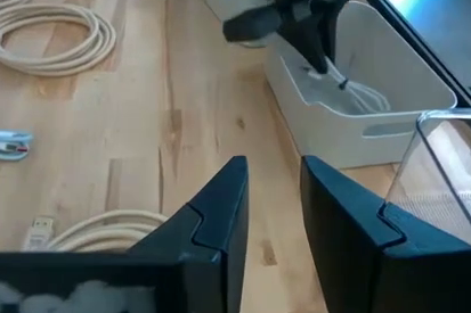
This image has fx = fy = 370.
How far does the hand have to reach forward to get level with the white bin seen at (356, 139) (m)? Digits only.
0.199
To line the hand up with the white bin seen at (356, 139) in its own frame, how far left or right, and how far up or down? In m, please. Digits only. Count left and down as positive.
(-0.085, 0.080)
